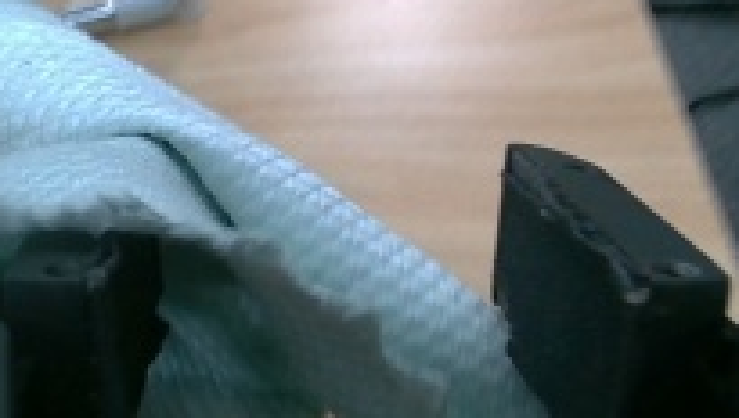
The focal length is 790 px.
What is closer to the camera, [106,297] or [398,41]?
[106,297]

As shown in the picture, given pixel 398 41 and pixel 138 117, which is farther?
pixel 398 41

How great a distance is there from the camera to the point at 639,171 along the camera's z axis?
20.9cm

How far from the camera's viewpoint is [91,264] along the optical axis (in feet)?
0.252

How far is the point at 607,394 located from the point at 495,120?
0.143 metres

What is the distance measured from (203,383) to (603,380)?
0.251 feet

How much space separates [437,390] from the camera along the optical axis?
9.7cm

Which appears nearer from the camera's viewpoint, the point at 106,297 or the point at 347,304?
the point at 106,297

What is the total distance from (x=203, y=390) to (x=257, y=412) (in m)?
0.010

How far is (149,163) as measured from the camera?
10.6 centimetres

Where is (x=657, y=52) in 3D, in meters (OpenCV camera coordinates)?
(0.084, -0.047, 0.240)

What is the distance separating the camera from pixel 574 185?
0.094 metres

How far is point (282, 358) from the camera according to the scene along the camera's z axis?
124 millimetres

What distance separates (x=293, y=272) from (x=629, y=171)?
13.5 centimetres

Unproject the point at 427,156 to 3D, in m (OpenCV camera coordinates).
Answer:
(0.014, -0.014, 0.204)

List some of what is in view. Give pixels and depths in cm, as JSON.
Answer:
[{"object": "cloth", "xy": [48, 163], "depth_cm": 10.2}]

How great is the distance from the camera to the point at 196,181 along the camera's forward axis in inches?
4.31

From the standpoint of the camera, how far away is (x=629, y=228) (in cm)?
8.4
